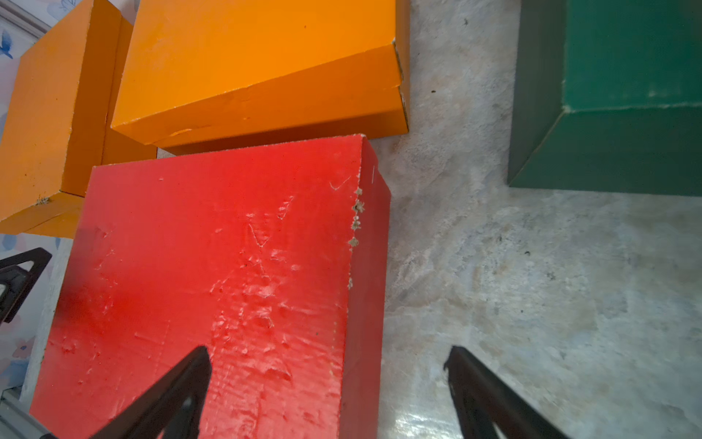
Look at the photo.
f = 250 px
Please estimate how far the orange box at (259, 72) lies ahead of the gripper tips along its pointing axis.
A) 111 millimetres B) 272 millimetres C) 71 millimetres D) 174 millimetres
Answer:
D)
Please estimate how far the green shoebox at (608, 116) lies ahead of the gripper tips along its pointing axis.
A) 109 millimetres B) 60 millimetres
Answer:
B)
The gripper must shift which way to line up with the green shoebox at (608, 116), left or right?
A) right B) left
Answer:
A)
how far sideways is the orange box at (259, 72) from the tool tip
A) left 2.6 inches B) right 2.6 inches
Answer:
A)
